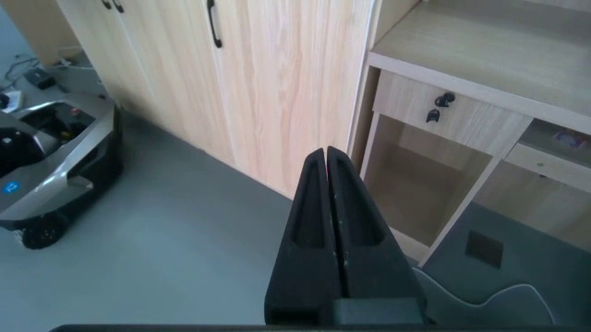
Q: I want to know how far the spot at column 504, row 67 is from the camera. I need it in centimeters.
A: 60.0 cm
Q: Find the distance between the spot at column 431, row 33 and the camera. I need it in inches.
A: 26.9 in
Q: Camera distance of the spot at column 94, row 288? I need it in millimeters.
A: 993 mm
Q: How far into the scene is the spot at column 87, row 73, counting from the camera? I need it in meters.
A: 1.604 m
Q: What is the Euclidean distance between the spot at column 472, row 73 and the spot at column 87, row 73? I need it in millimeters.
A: 1812 mm
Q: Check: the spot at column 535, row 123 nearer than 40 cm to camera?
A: No
